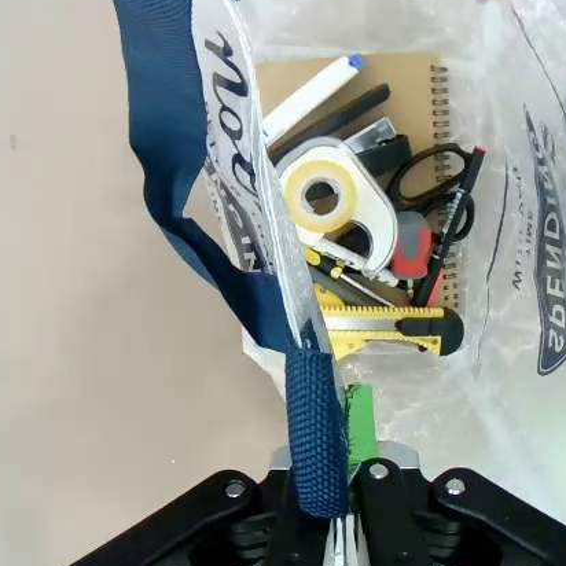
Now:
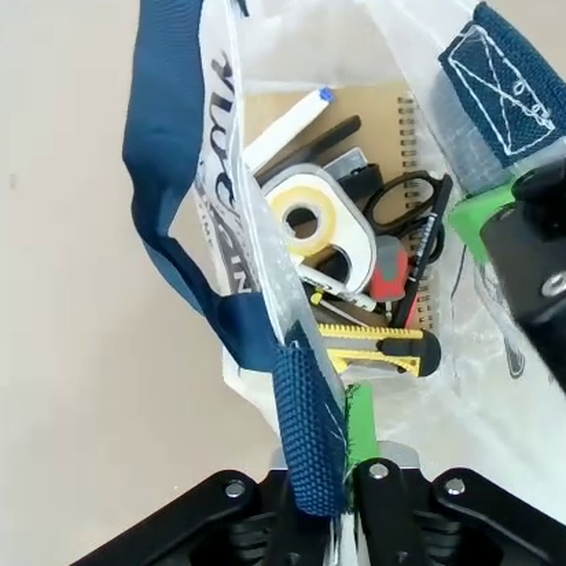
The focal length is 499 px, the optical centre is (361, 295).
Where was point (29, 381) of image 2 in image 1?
[23, 346]
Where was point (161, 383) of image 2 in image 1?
[162, 352]
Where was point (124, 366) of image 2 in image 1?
[124, 332]
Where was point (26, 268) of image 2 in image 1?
[25, 228]
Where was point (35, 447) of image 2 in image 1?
[27, 415]
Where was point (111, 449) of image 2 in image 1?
[107, 419]
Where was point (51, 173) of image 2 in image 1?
[55, 129]
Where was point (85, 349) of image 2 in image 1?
[84, 314]
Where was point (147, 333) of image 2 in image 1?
[150, 299]
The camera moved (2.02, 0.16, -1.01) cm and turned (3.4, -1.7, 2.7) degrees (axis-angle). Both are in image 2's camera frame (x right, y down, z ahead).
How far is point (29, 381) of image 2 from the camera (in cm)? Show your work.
In image 1: (23, 346)
Lens distortion: too large to triangulate
Depth by eye ≈ 35.6 cm
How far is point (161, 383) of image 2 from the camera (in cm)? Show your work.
In image 1: (162, 352)
Lens distortion: too large to triangulate
Depth by eye ≈ 38.1 cm
